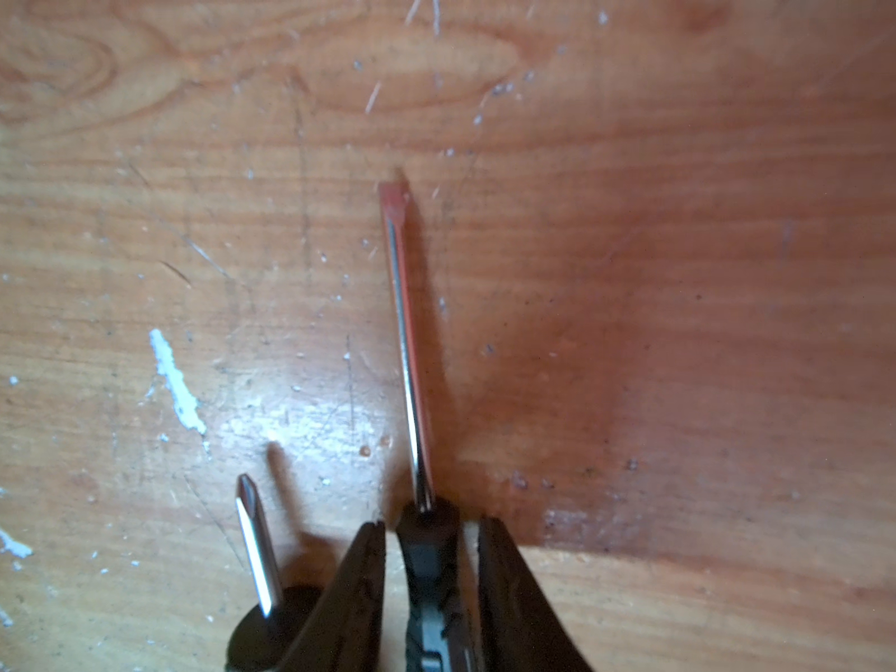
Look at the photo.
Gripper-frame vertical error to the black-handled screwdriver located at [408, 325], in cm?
You'd move 5.1 centimetres up.
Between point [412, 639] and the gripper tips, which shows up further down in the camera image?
In the camera image, point [412, 639] appears further down.
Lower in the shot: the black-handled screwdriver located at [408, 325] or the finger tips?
The finger tips are lower in the shot.
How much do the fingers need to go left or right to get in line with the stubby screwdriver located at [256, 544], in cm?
It's 4.5 centimetres to the left.
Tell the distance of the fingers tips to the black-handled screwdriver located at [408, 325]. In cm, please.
Roughly 5.3 centimetres.
